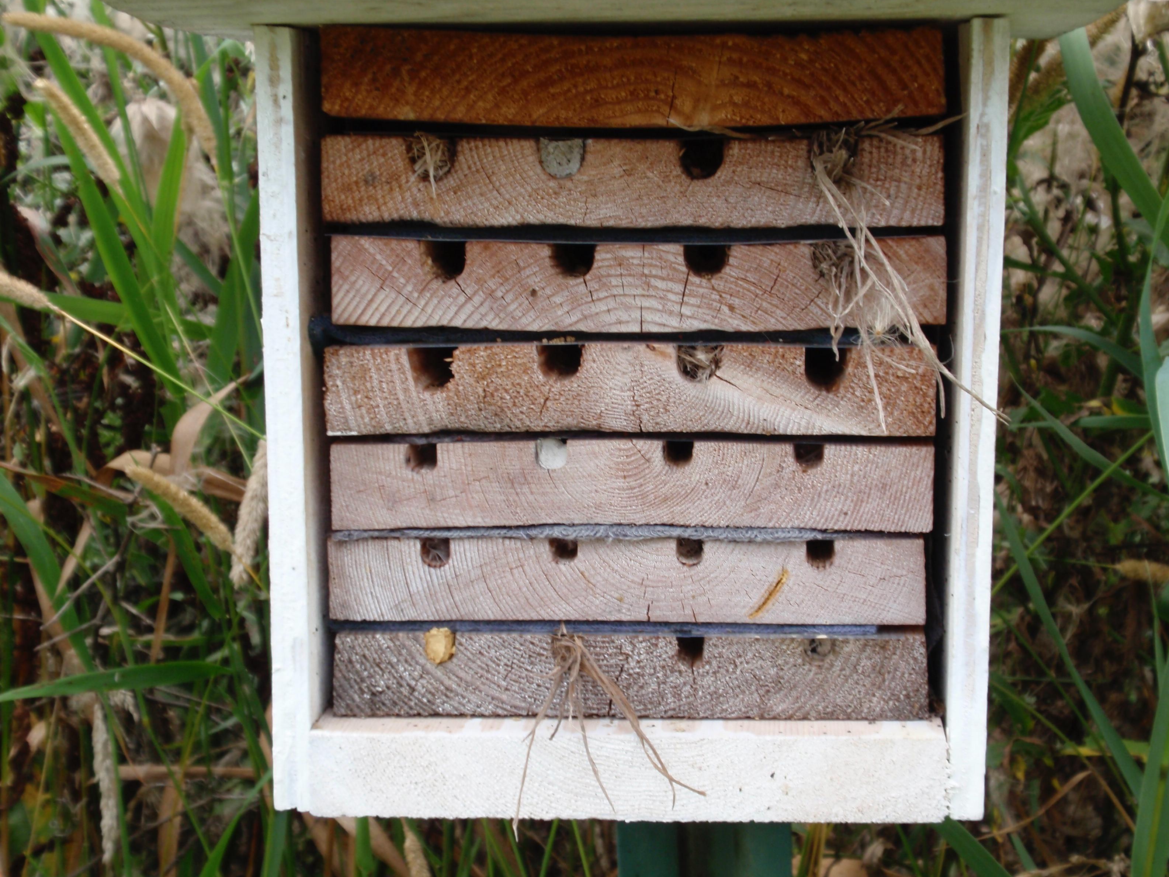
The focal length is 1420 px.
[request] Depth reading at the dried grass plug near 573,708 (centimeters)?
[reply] 33.2 centimeters
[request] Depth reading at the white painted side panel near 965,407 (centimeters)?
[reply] 31.7 centimeters
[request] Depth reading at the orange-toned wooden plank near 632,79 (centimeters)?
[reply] 32.2 centimeters
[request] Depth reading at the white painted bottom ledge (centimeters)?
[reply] 32.7 centimeters
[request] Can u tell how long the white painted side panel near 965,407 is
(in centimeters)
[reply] 17.8 centimeters
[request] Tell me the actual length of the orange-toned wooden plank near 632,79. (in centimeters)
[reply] 13.8 centimeters
